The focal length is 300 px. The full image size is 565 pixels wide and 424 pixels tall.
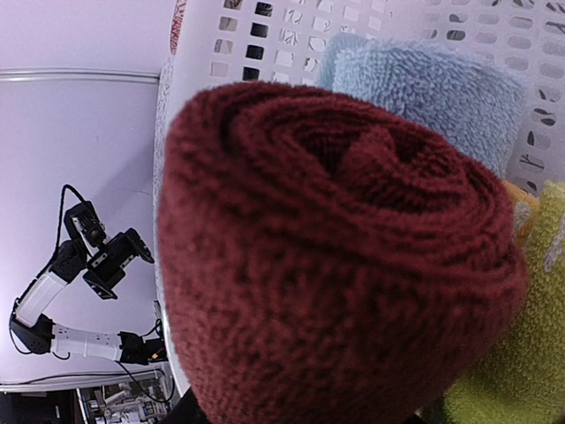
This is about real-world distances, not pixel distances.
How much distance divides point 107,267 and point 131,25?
0.50 m

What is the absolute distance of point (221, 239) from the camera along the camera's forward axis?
0.128 ft

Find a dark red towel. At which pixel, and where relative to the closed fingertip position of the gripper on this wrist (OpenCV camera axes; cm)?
(335, 256), offset (0.5, -4.6, -5.5)

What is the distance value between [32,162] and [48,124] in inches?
4.79

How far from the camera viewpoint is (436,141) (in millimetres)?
57

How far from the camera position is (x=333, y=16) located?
0.403 ft

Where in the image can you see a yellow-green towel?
[521, 353]

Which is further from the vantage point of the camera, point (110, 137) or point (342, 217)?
point (110, 137)

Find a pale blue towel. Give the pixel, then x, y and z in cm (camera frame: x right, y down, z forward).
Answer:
(441,79), at (4.8, -3.9, 7.7)

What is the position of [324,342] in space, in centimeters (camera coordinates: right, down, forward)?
(0.6, 1.8, 3.8)

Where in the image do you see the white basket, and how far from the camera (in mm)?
(291,35), 122 mm

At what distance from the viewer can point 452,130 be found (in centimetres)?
8.0

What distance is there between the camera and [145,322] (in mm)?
933

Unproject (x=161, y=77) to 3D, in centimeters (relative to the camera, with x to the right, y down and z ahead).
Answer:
(-35.5, -38.3, 76.5)

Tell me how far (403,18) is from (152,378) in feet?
4.53

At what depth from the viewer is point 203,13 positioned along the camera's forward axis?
106 mm

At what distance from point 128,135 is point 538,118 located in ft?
3.11

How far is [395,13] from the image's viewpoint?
0.14 metres

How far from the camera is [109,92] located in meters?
0.76

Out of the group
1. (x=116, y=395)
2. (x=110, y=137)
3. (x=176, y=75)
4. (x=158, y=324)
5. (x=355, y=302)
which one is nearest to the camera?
(x=355, y=302)

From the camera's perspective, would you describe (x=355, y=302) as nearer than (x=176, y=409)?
Yes
